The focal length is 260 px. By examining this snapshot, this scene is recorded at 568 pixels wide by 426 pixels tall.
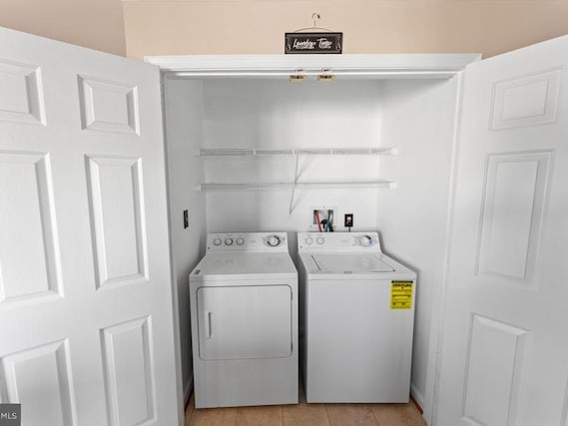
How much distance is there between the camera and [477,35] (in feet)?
4.42

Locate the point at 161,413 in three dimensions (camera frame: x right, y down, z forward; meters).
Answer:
(-0.66, 1.07, 1.34)

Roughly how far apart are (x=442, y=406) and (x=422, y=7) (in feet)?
6.96

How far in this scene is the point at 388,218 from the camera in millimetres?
2168

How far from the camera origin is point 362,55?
1.29 m

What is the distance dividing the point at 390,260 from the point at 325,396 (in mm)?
1034

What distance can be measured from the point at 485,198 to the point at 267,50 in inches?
50.4

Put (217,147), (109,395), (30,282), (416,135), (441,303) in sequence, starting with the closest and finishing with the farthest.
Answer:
1. (30,282)
2. (109,395)
3. (441,303)
4. (416,135)
5. (217,147)

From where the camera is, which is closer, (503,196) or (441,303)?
(503,196)

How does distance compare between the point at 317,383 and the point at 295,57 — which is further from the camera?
the point at 317,383

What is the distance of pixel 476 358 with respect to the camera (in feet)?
4.43

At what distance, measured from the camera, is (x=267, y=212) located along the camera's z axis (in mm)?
2321

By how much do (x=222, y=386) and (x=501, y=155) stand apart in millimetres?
2018

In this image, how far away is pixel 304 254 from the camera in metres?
2.11

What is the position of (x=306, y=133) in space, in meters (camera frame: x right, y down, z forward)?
(0.19, -0.69, 2.25)

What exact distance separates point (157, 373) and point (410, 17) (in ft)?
7.24

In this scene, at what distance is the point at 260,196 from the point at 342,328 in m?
1.24

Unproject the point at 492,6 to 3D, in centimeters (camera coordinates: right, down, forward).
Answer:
(102, -102, 133)

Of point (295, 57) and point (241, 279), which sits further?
point (241, 279)

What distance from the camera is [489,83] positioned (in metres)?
1.25

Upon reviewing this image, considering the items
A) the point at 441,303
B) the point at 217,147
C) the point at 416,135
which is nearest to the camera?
the point at 441,303

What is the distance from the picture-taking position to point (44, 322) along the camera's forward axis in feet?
3.16

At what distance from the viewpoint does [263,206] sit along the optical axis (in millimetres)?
2311
